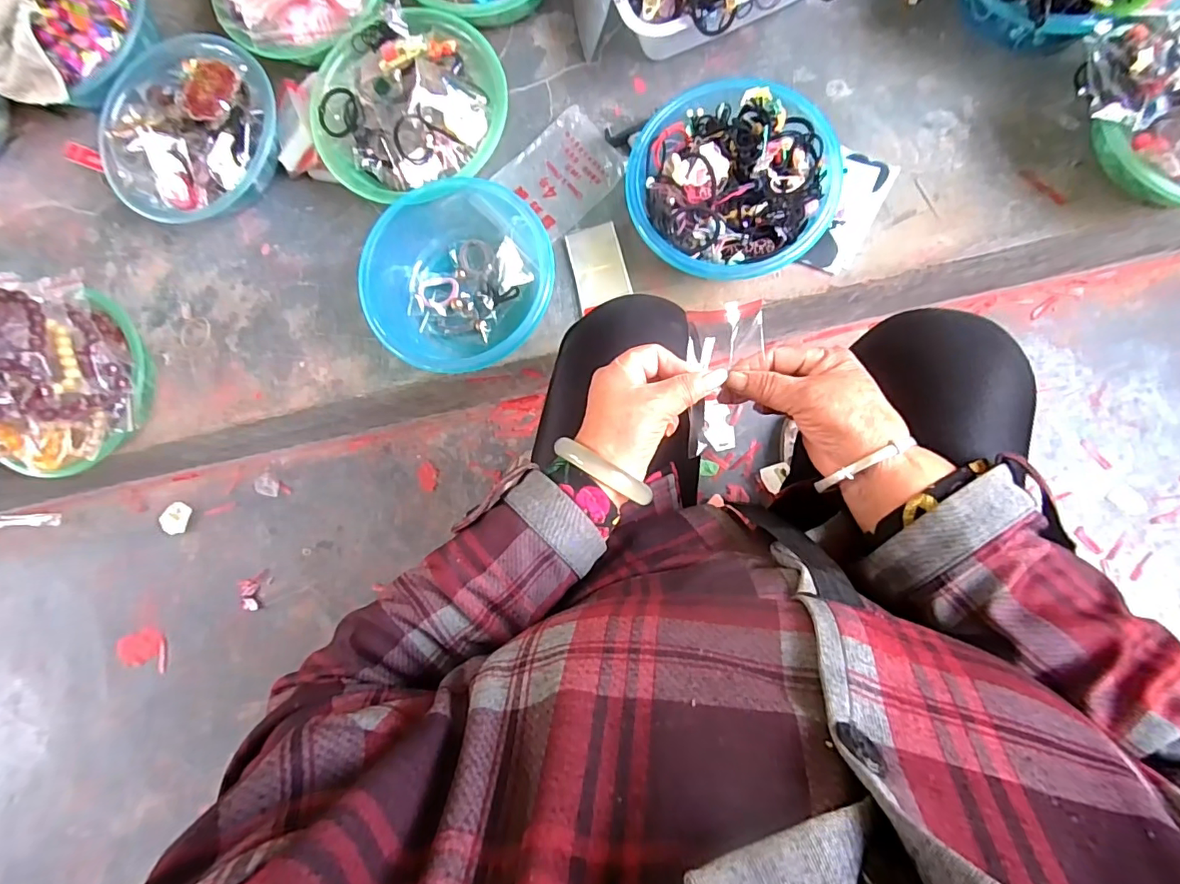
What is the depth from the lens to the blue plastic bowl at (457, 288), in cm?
62.6
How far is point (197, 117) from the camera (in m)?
0.622
